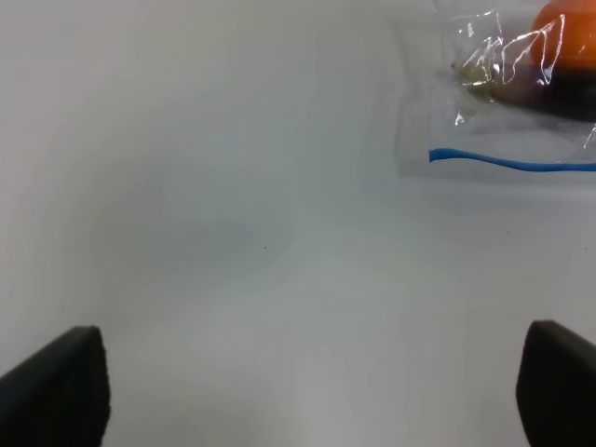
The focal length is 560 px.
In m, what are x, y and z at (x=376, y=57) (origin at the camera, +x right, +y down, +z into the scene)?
(0.056, -0.129, 0.433)

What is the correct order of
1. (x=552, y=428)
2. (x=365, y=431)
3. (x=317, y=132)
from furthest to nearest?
1. (x=317, y=132)
2. (x=365, y=431)
3. (x=552, y=428)

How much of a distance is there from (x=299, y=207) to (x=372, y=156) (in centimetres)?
6.4

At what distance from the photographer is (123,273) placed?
0.338 m

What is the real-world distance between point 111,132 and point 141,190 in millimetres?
56

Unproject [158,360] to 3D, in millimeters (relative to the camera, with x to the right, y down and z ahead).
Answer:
(-78, 72, 307)

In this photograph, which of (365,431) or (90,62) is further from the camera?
(90,62)

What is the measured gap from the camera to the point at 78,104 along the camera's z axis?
40.9 centimetres

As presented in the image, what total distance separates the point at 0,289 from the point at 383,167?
24.7cm

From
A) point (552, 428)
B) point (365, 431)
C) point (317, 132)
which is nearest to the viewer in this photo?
point (552, 428)

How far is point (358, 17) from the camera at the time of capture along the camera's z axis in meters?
0.456

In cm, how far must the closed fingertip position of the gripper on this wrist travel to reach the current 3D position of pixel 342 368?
18.7

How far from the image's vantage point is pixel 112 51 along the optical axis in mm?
438

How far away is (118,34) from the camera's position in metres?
0.448

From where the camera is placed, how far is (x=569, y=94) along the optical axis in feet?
1.330

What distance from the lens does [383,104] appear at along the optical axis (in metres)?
0.408

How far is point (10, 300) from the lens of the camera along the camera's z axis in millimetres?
329

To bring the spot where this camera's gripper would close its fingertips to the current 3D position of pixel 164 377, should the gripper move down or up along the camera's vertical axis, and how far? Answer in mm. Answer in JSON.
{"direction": "down", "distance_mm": 50}

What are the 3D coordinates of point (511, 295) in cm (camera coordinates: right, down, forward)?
(12.0, 4.0, 32.8)

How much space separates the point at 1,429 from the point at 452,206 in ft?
1.034

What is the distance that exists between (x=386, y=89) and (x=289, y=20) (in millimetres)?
104

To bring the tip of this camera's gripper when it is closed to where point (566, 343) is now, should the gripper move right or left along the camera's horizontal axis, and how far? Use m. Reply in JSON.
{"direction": "right", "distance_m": 0.047}

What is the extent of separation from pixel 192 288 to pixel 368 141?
0.518ft

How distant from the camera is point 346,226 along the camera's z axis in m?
0.355

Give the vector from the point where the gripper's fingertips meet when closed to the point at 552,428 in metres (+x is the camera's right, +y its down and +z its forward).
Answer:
(0.045, 0.009, -0.013)
